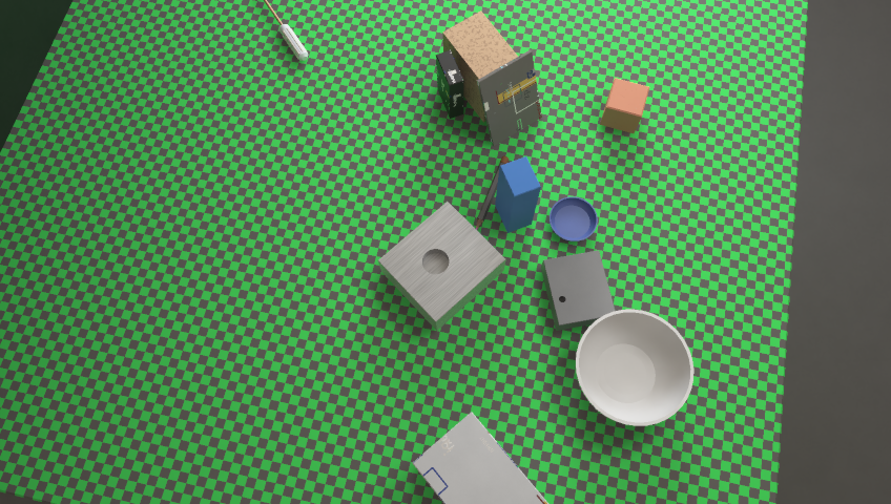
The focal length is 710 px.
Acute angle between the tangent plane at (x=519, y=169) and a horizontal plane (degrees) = 0
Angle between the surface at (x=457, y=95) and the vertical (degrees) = 0
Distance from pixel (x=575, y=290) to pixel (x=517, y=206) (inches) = 4.1
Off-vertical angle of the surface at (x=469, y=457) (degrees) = 90
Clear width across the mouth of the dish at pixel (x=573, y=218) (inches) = 1.9
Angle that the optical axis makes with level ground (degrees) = 70
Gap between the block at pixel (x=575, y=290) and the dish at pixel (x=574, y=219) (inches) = 0.7
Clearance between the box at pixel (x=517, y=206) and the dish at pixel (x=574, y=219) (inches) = 0.7
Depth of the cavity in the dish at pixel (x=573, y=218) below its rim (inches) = 0.3
